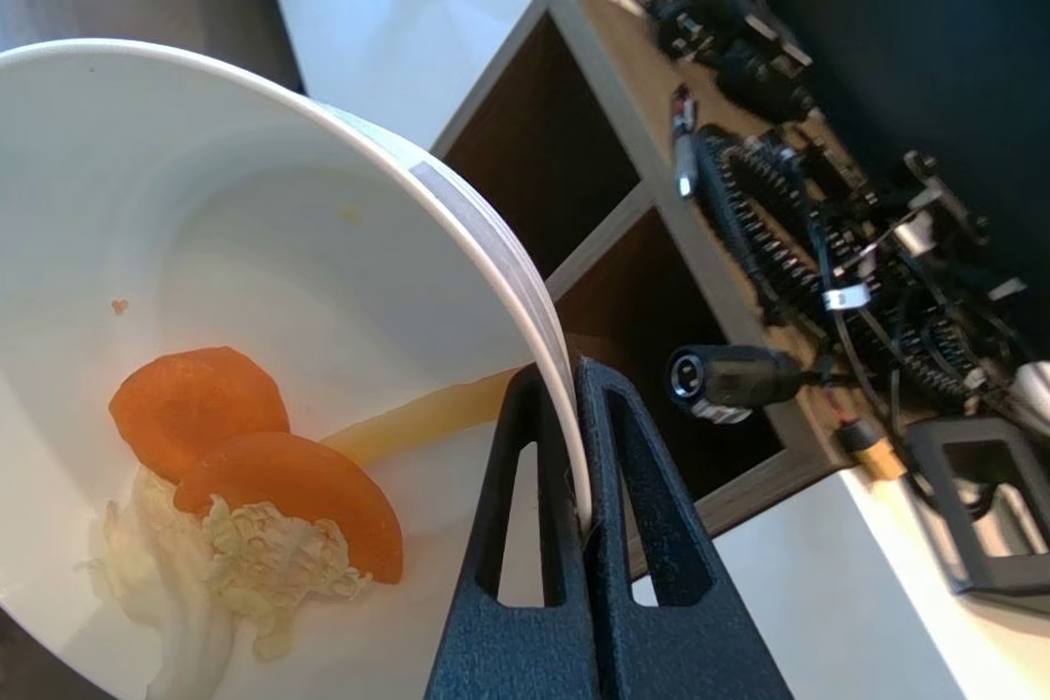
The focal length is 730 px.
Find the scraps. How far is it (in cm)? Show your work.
Pixel: (263, 484)
Endpoints: (202, 458), (400, 531)
Span in the image = sqrt((400 - 202)^2 + (531 - 458)^2) = 211 px
Physical span: about 4.3 cm
Depth = focal length * physical span / span in the image = 730 * 4.3 / 211 = 14.9 cm
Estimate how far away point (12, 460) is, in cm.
13.6
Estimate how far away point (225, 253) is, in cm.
13.7
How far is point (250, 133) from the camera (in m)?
0.114
